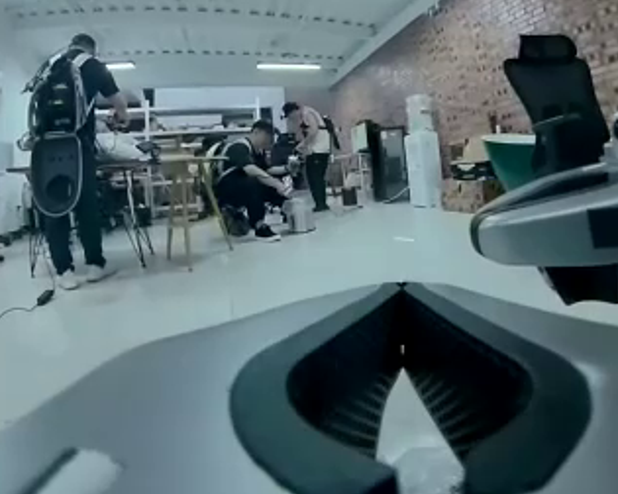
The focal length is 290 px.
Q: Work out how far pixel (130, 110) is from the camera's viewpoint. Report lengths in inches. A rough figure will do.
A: 189
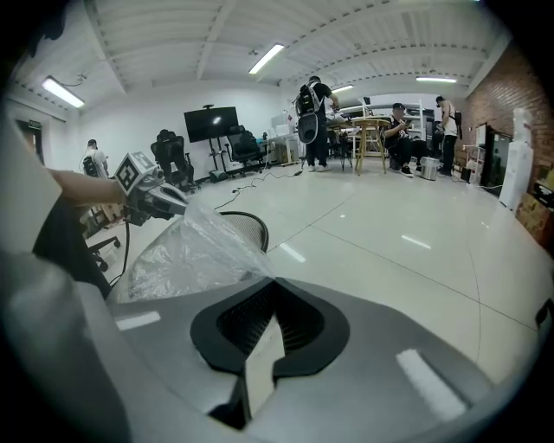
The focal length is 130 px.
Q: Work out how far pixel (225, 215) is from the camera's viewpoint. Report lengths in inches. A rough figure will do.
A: 11
